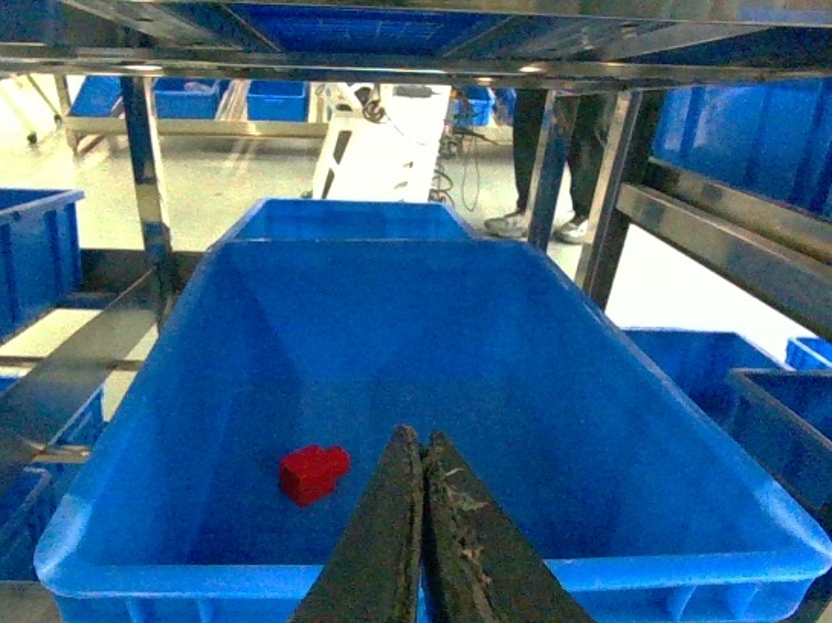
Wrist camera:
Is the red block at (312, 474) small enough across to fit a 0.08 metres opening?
yes
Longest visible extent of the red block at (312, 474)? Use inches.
2.5 inches
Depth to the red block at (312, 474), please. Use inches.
19.6 inches
